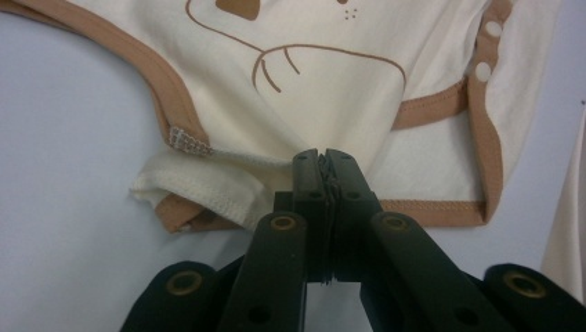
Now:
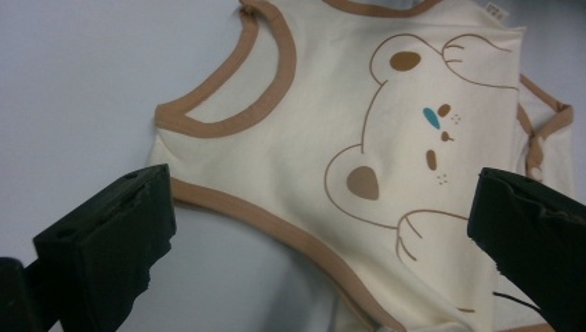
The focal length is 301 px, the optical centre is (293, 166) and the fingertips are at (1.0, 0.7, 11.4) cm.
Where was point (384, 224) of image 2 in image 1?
[247, 42]
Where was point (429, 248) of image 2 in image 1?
[304, 84]
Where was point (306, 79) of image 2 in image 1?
out of view
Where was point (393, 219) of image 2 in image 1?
[264, 43]
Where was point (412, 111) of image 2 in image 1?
out of view
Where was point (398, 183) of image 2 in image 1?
[288, 9]
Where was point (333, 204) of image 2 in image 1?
[187, 14]
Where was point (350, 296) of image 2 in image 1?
[160, 103]
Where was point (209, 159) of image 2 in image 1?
out of view
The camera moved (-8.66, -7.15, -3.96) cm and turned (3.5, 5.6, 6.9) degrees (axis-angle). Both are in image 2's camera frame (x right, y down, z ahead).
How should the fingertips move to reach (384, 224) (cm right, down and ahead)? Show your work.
Match in image 1: (247, 42)
Lens distortion: small
With the camera's turn undone = (247, 42) rotated by (-3.5, -5.6, -6.9) degrees = (204, 69)
Disparity in x = 204 - 384 = -180 px
Pixels from centre = 204 - 293 = -89 px
Depth = (focal length * move right - pixels from centre * move ahead) / disparity = (301 * (-8.66) - (-89) * (-3.96)) / (-180) = (-2606.66 - 352.44) / (-180) = -2959.1 / (-180) = 16.4 cm
Right of the camera = (x - centre x) * depth / focal length = (384 - 293) * 16.4 / 301 = 5.0 cm
Down from the camera = (y - centre y) * depth / focal length = (224 - 166) * 16.4 / 301 = 3.2 cm
From the fingertips = (right, down, depth) - fingertips = (5.0, 3.2, 16.4) - (1.0, 0.7, 11.4) = (4.0, 2.5, 5.0) cm
Between the fingers? no
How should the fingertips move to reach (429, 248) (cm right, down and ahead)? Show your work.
Match in image 1: (304, 84)
Lens distortion: small
With the camera's turn undone = (304, 84) rotated by (-3.5, -5.6, -6.9) degrees = (266, 104)
Disparity in x = 266 - 429 = -163 px
Pixels from centre = 266 - 293 = -27 px
Depth = (focal length * move right - pixels from centre * move ahead) / disparity = (301 * (-8.66) - (-27) * (-3.96)) / (-163) = (-2606.66 - 106.92) / (-163) = -2713.58 / (-163) = 16.6 cm
Right of the camera = (x - centre x) * depth / focal length = (429 - 293) * 16.6 / 301 = 7.5 cm
Down from the camera = (y - centre y) * depth / focal length = (248 - 166) * 16.6 / 301 = 4.5 cm
From the fingertips = (right, down, depth) - fingertips = (7.5, 4.5, 16.6) - (1.0, 0.7, 11.4) = (6.5, 3.8, 5.2) cm
Between the fingers? no
